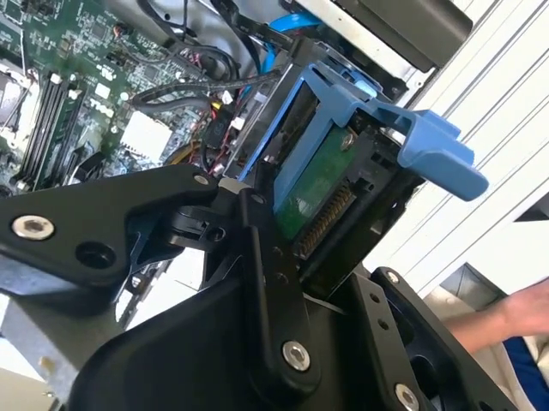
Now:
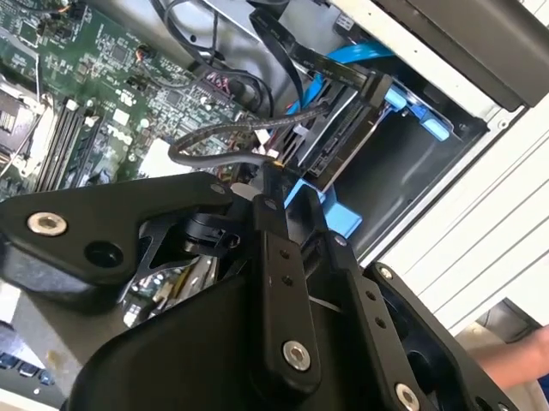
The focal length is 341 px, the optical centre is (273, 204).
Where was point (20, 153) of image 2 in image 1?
[8, 125]
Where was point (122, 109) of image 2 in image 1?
[103, 83]
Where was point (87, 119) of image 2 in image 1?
[71, 92]
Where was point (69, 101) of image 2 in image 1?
[53, 75]
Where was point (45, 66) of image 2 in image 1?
[29, 42]
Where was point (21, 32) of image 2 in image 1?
[6, 10]
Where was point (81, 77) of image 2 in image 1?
[64, 53]
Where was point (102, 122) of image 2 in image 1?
[85, 96]
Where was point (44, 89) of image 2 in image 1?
[29, 64]
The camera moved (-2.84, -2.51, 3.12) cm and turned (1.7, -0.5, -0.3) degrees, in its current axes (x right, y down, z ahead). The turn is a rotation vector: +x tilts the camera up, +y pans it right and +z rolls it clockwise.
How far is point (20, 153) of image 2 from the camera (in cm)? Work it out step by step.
Same point in image 1: (8, 125)
Lens distortion: small
Corrected for the turn = (8, 125) rotated by (-1.7, 0.5, 0.3) degrees = (15, 135)
Shift in y = 135 − 153 = -18 px
Pixels from centre = 135 − 204 = -69 px
Depth = (focal length × move down − pixels from centre × move ahead) / shift = (341 × (-2.51) − (-69) × 3.12) / (-18) = (-855.91 − (-215.28)) / (-18) = -640.63 / (-18) = 35.6 cm
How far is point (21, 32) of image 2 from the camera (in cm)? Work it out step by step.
Same point in image 1: (6, 10)
Lens distortion: small
Corrected for the turn = (6, 10) rotated by (-1.7, 0.5, 0.3) degrees = (16, 23)
Shift in y = 23 − 32 = -9 px, too small to triangulate
Depth by eye ≈ 30.1 cm
